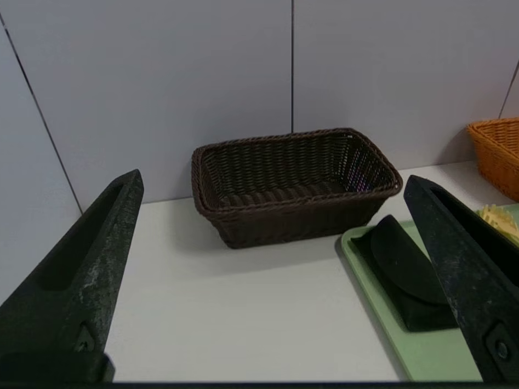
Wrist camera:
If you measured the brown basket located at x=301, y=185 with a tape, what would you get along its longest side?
approx. 0.293 m
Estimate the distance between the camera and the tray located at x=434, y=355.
approx. 0.386 m
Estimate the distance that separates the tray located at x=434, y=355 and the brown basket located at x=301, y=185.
approx. 0.350 m
